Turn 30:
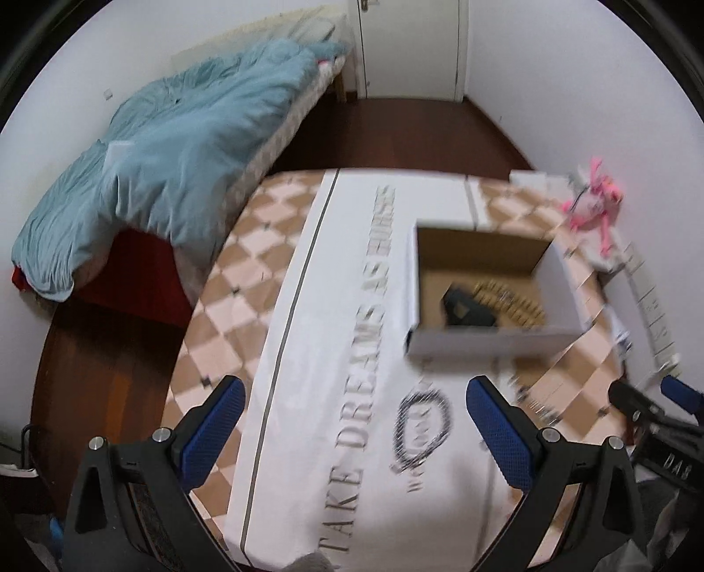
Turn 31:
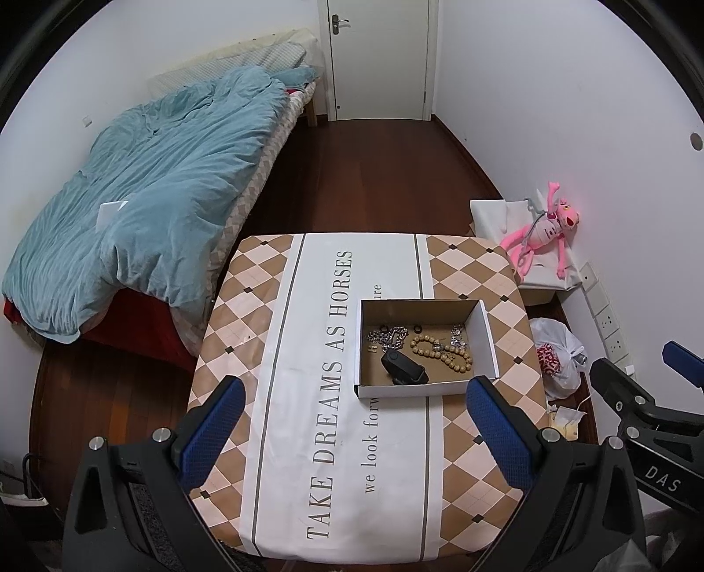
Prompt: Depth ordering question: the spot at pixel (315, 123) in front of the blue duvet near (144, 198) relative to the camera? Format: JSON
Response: {"result": false}

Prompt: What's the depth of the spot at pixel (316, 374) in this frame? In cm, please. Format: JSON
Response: {"result_cm": 38.2}

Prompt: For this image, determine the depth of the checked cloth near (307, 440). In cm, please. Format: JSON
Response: {"result_cm": 32.8}

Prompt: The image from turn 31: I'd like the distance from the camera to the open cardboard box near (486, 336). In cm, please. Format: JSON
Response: {"result_cm": 33.1}

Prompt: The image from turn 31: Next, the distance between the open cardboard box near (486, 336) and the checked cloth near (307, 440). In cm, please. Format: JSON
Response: {"result_cm": 28.0}

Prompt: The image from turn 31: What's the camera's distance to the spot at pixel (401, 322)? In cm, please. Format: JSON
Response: {"result_cm": 41.0}

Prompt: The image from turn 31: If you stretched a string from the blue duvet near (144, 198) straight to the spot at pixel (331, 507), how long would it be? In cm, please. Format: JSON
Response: {"result_cm": 64.0}

